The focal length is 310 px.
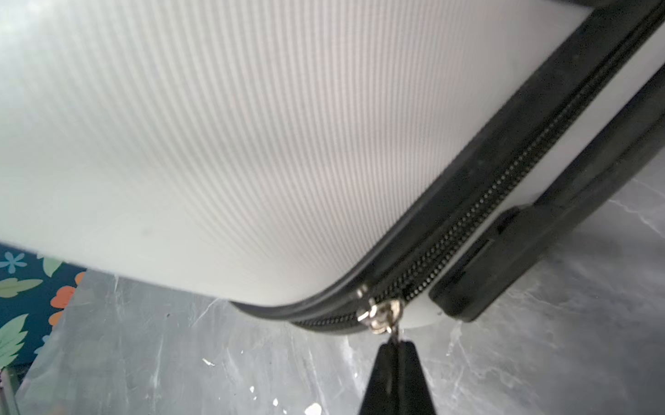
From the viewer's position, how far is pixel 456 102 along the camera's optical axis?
6.0 centimetres

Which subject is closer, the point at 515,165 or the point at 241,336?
the point at 515,165

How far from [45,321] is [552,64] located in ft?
2.535

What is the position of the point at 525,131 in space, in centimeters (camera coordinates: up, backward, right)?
(1.7, -6.6, 4.7)

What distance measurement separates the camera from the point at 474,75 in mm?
57

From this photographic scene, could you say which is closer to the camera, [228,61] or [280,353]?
[228,61]

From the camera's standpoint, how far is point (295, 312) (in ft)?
0.309

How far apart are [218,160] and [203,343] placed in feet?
1.007

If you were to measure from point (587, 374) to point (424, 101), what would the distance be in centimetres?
16.0

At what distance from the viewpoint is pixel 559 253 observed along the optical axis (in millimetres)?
153

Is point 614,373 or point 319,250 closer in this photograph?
point 319,250

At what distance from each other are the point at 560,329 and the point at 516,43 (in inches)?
5.90

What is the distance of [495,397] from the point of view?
0.154 meters

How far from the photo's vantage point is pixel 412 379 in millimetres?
74

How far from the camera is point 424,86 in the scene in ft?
0.182

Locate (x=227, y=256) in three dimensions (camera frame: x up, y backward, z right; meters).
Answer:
(-0.010, -0.073, -0.021)

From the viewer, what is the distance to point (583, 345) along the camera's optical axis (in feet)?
0.444

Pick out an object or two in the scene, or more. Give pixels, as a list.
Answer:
- zipper band [505,178]
